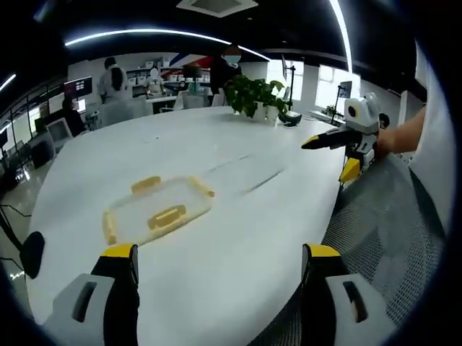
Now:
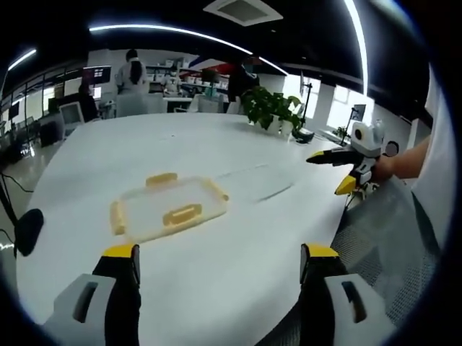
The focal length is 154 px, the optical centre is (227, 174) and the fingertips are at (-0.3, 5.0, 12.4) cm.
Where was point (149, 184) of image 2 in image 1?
[135, 190]
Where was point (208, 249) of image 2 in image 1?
[197, 247]
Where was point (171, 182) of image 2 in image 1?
[155, 185]
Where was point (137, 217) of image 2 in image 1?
[126, 225]
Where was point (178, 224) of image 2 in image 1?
[164, 226]
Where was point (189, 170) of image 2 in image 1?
[175, 170]
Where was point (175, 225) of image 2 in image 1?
[162, 228]
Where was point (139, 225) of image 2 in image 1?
[128, 233]
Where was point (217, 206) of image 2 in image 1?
[202, 204]
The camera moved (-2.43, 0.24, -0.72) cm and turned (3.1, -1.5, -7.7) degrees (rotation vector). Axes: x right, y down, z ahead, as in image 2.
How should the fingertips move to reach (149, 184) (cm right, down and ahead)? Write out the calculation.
In image 1: (135, 190)
Lens distortion: too large to triangulate
Depth by eye ≈ 25.0 cm
Right of the camera ≈ -14.0 cm
Down from the camera ≈ 1.7 cm
Offset = (right, down, depth) − fingertips = (-14.0, 1.7, 25.0) − (-0.3, 5.0, 12.4) = (-13.7, -3.3, 12.6) cm
Would the fingertips close on that exact spot? no
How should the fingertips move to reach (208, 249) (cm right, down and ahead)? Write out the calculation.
In image 1: (197, 247)
Lens distortion: too large to triangulate
Depth by eye ≈ 18.8 cm
Right of the camera ≈ -2.5 cm
Down from the camera ≈ 10.0 cm
Offset = (right, down, depth) − fingertips = (-2.5, 10.0, 18.8) − (-0.3, 5.0, 12.4) = (-2.2, 5.0, 6.4) cm
Would the fingertips close on that exact spot? no
